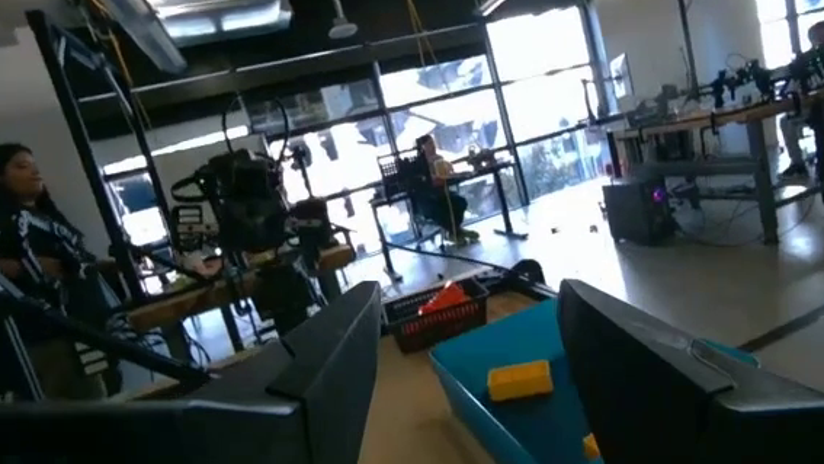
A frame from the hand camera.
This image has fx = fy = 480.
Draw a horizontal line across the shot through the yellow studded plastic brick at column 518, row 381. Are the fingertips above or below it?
above
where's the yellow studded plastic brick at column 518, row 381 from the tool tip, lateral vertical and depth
right 7.2cm, down 26.3cm and forward 30.3cm
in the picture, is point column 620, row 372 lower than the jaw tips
yes
